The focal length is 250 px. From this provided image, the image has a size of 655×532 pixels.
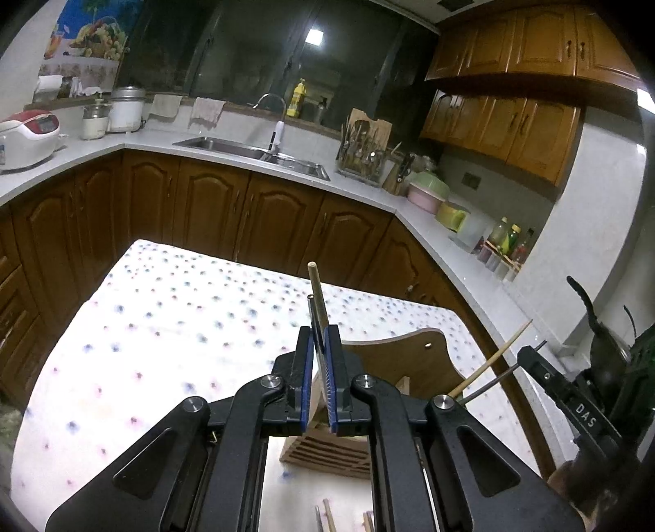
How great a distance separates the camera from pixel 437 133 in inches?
51.77

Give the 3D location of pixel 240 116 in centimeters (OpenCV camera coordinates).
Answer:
(-47.0, -96.2, 133.3)

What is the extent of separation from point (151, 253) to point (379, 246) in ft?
3.590

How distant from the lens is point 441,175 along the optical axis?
1643mm

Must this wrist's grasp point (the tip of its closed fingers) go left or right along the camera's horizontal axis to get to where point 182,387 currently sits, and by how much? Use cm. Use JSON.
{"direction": "left", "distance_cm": 15.3}

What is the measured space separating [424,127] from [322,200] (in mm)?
1049

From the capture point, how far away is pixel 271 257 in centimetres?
128.6

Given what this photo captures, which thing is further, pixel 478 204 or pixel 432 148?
pixel 432 148

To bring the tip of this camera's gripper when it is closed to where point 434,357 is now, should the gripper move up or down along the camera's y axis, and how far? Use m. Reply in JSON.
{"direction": "down", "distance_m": 0.040}

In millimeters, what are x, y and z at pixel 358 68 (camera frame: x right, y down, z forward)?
(306, -1405, 1342)

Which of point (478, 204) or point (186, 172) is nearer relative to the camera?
point (186, 172)

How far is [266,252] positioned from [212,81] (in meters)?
1.309

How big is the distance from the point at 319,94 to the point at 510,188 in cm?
133.6

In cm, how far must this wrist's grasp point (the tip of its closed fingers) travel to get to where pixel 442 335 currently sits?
11.3

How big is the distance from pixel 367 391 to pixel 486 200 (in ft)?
5.128

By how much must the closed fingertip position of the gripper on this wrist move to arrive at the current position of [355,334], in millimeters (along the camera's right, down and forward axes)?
(69, 77, 291)

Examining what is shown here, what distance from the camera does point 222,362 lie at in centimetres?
29.4

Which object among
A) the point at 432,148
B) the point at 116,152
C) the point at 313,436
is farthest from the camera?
the point at 432,148

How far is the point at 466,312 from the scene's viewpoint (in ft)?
2.046

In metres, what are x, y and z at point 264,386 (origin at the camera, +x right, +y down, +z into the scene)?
(-0.016, 0.037, 0.072)

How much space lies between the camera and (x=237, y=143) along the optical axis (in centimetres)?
140.6

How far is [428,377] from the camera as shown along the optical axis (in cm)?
19.6

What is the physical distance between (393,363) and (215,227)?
45.55 inches

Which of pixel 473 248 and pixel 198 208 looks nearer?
pixel 473 248

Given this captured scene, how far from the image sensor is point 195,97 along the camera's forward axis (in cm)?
133.3

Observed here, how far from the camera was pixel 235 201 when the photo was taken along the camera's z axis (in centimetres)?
110.8

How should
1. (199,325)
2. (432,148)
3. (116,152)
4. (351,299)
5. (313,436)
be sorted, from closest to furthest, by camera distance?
(313,436) < (199,325) < (351,299) < (116,152) < (432,148)
